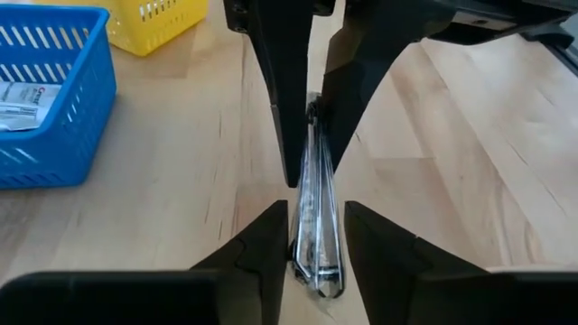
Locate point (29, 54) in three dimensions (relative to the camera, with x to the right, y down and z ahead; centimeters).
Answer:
(-17.8, -7.5, 19.7)

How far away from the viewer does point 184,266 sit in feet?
0.497

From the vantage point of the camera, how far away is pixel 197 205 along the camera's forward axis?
0.173 metres

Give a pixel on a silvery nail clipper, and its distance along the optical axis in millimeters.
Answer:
[314, 208], 103 millimeters

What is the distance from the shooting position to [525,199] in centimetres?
19.7

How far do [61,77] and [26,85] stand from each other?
2.1 centimetres

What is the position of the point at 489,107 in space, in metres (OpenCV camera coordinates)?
(0.172, -0.050, 0.252)

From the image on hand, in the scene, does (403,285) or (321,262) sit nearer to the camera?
(403,285)

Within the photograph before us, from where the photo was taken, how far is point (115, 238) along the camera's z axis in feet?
0.515

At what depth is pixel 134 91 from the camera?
0.740 feet

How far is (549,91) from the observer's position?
27.4cm

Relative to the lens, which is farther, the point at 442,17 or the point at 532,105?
the point at 532,105

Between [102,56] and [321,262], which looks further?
[102,56]

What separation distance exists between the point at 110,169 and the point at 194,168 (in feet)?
0.169

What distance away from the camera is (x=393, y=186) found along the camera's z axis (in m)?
0.193

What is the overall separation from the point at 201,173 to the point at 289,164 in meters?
0.089

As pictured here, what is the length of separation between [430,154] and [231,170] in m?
0.142

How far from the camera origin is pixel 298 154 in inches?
4.56
